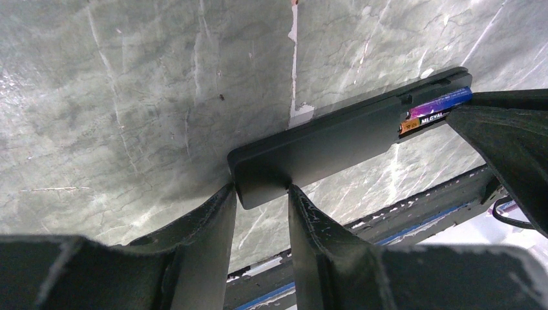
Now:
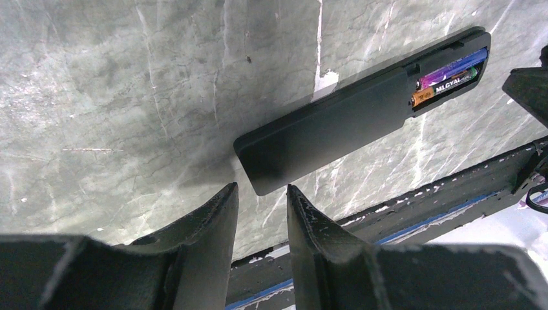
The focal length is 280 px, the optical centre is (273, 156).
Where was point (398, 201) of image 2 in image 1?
[374, 217]
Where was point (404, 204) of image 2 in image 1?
[380, 219]
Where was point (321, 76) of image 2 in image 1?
[296, 109]
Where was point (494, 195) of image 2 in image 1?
[464, 206]
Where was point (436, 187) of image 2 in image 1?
[410, 202]
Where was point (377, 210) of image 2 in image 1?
[353, 226]
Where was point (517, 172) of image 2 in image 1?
[486, 185]
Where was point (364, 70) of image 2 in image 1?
[338, 102]
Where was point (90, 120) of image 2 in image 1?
[51, 161]
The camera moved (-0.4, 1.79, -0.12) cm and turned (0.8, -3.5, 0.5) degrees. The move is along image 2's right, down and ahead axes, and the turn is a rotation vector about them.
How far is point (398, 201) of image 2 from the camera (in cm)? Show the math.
In image 1: (374, 217)
Lens distortion: small
Without the rotation = (374, 217) rotated by (-0.8, 3.5, -0.5) degrees = (395, 222)
Shift in y = 222 - 201 = 21 px
Pixels from centre = 222 - 156 = 66 px
Depth = (focal length * move down - pixels from centre * move ahead) / shift = (280 * 1.79 - 66 * (-0.12)) / 21 = (501.2 - (-7.92)) / 21 = 509.12 / 21 = 24.2 cm
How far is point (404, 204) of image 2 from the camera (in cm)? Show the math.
In image 1: (380, 219)
Lens distortion: small
Without the rotation = (380, 219) rotated by (-0.8, 3.5, -0.5) degrees = (401, 224)
Shift in y = 224 - 204 = 20 px
Pixels from centre = 224 - 156 = 68 px
Depth = (focal length * move down - pixels from centre * move ahead) / shift = (280 * 1.79 - 68 * (-0.12)) / 20 = (501.2 - (-8.16)) / 20 = 509.36 / 20 = 25.5 cm
